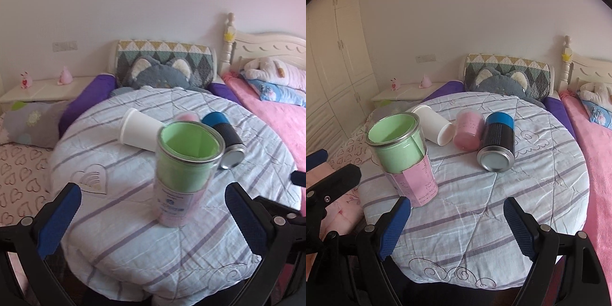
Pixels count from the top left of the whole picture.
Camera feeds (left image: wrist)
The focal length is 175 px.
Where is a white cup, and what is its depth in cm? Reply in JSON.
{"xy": [139, 129], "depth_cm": 31.3}
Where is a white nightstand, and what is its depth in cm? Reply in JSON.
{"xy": [42, 92], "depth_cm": 115.6}
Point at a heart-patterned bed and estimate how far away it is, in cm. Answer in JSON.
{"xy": [5, 174], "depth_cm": 72.7}
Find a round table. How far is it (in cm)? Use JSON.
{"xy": [127, 245], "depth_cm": 19.3}
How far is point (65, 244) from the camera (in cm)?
21.2
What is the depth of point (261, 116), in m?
0.789
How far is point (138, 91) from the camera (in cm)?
56.2
